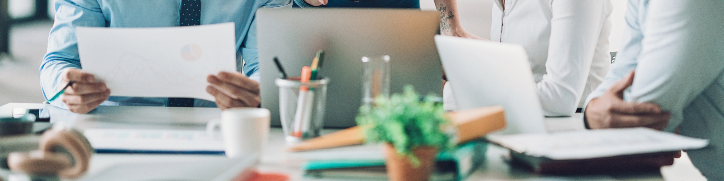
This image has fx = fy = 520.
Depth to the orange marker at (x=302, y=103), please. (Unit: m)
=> 0.916 m.
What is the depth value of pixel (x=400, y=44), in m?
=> 1.046 m.
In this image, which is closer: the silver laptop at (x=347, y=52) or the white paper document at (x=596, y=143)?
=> The white paper document.
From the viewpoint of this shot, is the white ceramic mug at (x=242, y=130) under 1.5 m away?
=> Yes.
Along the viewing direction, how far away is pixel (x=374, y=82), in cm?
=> 95.5 cm.
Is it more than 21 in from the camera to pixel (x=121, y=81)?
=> Yes.
